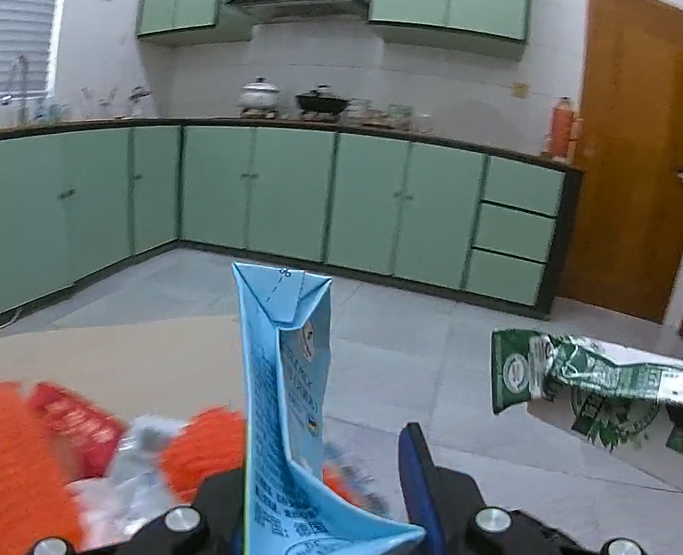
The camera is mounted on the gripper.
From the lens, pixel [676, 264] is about two hundred twenty-eight centimetres away.
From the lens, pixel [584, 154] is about two hundred thirty-two centimetres away.
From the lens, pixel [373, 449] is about one hundred eleven centimetres away.
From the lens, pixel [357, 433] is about one hundred sixteen centimetres away.
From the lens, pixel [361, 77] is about two hundred fifty-eight centimetres away.
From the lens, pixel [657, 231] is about two hundred twenty-nine centimetres away.
